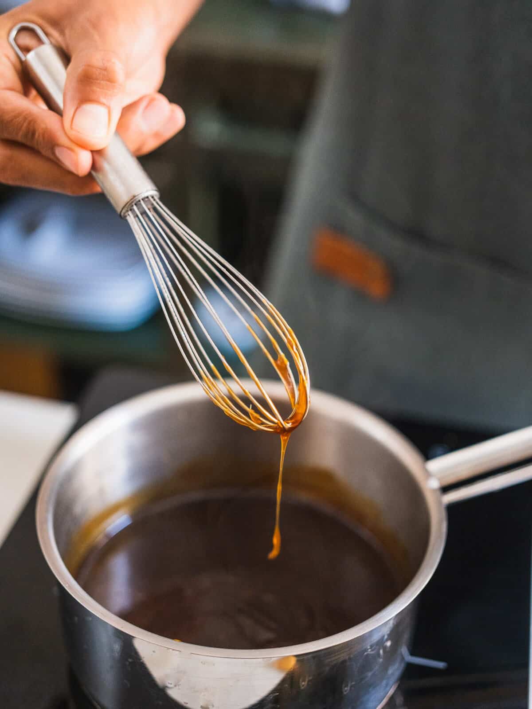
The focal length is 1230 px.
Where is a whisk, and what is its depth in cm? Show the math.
Location: (190, 277)
Edges: (17, 25), (292, 427)
Apparent size = sqrt((292 - 17)^2 + (427 - 25)^2) = 487 px
Real size ≈ 20.9 cm
Distance = focal length * real size / apparent size = 1230 * 20.9 / 487 = 52.8 cm
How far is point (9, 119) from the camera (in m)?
0.518
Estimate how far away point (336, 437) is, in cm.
60.4
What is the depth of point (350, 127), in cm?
75.0
